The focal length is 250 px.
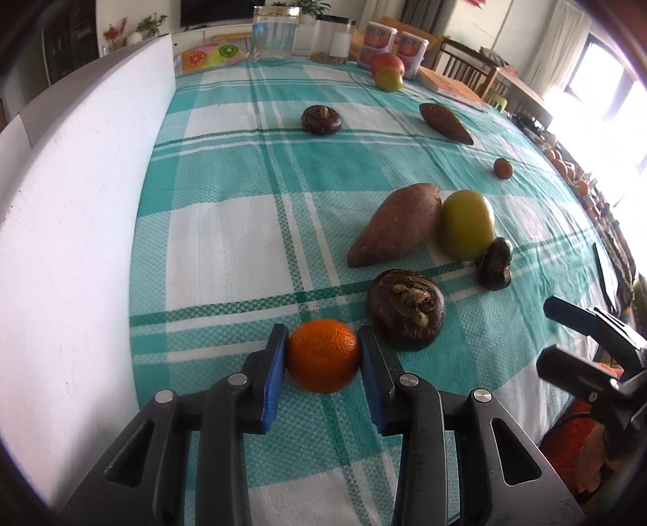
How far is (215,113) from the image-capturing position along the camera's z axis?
0.23 m

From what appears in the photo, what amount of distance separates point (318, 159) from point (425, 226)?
0.11m

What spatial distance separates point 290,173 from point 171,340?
0.15m

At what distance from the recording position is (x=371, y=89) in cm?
33.3

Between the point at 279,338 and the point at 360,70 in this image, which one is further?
the point at 360,70

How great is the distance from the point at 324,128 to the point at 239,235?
141 millimetres

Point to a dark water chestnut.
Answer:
(406,309)

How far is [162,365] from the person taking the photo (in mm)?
105

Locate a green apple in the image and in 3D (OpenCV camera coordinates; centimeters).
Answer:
[466, 225], at (9.8, -2.8, 14.4)

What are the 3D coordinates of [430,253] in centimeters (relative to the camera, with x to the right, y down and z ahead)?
(8.1, -1.1, 17.0)

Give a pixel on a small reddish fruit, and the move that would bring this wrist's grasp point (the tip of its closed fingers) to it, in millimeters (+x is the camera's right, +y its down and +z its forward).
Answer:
(502, 168), offset (255, -174, 128)

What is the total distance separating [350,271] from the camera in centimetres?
15.2

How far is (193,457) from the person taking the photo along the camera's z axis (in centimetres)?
8.5

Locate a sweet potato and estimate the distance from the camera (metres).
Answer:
[394,225], 0.140 metres

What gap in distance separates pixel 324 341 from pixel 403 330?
41mm

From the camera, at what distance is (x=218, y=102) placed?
0.784 ft

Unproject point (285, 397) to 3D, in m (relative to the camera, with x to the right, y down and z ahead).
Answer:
(-0.017, 0.063, 0.110)

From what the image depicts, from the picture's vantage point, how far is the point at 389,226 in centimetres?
14.1

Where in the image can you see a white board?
[81,182]

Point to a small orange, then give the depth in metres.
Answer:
[323, 356], 0.101 metres

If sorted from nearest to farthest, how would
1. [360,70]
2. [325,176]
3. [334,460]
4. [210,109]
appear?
1. [334,460]
2. [325,176]
3. [210,109]
4. [360,70]

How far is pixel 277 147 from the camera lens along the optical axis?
0.20 meters

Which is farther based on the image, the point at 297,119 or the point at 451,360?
the point at 297,119
